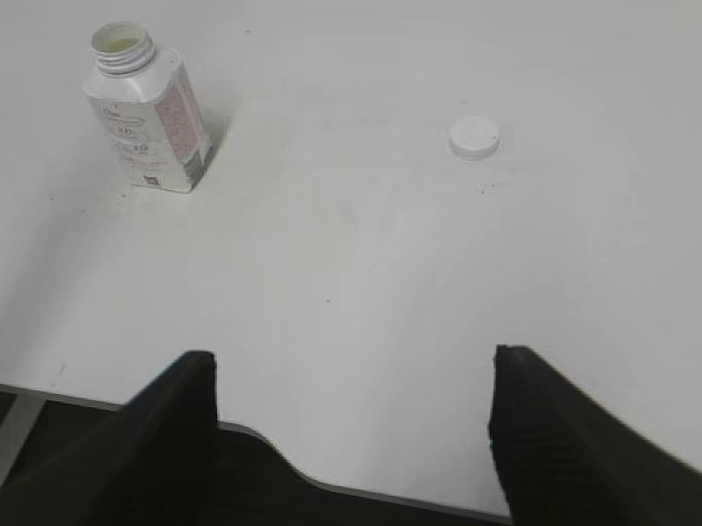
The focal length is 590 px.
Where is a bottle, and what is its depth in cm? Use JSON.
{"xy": [136, 87], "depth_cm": 39.2}
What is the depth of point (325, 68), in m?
0.545
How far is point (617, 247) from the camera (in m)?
0.410
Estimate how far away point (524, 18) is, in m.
0.563
